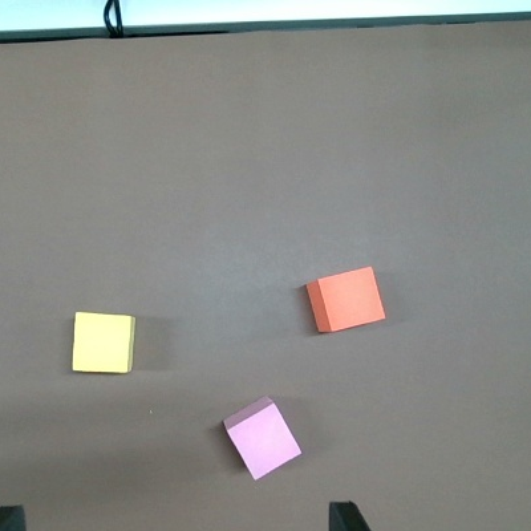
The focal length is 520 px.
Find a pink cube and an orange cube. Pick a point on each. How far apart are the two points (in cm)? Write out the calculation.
Pink cube: pixel (258, 430), depth ≈ 55.0 cm
Orange cube: pixel (344, 299), depth ≈ 55.5 cm
Offset in the image plane ≈ 16.9 cm
Depth offset = 55.5 - 55.0 = 0.5 cm
Distance = √(offset in the image plane² + depth offset²) = √(16.9² + 0.5²) = 16.9 cm
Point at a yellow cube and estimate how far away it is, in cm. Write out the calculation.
Pixel: (101, 335)
Opposite edges: (75, 341), (132, 344)
Span in the image = √((132 - 75)² + (344 - 341)²) = 57 px
Actual span ≈ 6.0 cm
Depth = focal length · actual span / span in the image = 520 · 6.0 / 57 = 54.7 cm
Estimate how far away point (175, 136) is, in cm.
61.3
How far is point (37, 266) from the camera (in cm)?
60.4
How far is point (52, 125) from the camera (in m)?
0.608
